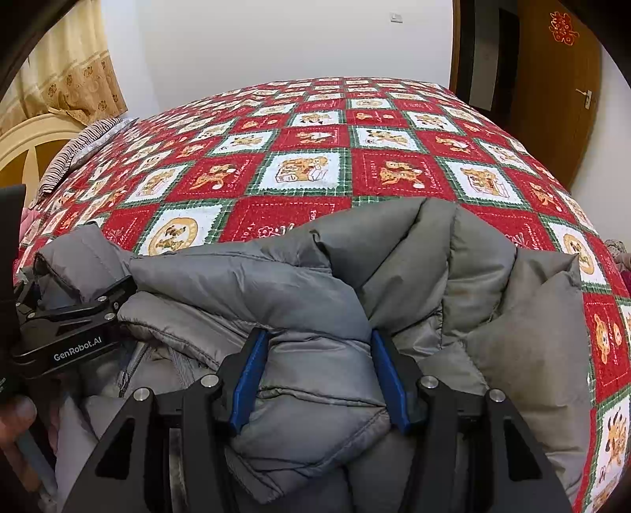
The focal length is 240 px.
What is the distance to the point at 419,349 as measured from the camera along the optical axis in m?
0.105

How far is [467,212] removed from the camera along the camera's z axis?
0.377ft

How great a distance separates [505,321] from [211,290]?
0.481 ft

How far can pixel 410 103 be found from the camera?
38.3 cm

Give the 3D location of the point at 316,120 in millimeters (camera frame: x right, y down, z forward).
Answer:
(-2, -236, 328)

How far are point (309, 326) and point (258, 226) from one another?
10.2 centimetres

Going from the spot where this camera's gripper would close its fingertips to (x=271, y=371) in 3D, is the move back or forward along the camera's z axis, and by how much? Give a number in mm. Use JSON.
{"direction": "back", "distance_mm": 34}

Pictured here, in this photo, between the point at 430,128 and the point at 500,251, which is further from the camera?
the point at 430,128

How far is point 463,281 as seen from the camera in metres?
0.106

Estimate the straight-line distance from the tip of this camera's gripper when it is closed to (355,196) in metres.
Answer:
0.119

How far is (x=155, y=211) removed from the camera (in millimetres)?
205

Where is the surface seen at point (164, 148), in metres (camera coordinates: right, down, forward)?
(-0.298, -0.238, 0.357)

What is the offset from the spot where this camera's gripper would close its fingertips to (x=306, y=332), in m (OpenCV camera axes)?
(-0.006, -0.010, -0.027)

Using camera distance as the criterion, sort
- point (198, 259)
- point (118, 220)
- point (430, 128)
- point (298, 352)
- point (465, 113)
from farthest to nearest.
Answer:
point (465, 113)
point (430, 128)
point (118, 220)
point (198, 259)
point (298, 352)

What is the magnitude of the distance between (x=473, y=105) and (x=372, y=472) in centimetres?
414.8

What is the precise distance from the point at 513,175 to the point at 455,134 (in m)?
0.118

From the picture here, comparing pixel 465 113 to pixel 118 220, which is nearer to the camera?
pixel 118 220

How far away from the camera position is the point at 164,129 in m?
0.484

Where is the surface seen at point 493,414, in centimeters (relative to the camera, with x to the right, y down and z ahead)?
(5.3, 4.3, 4.9)

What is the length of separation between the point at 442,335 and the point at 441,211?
6.3 cm

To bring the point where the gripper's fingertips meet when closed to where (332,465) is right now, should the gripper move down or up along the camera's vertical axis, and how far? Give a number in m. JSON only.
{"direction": "down", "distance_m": 0.034}

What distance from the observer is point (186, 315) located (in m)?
0.115

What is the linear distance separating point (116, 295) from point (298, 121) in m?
0.349

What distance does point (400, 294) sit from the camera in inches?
4.12

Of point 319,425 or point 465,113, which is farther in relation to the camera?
point 465,113

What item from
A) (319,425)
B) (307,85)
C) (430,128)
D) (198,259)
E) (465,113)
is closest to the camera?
(319,425)

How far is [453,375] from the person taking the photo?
0.090 metres
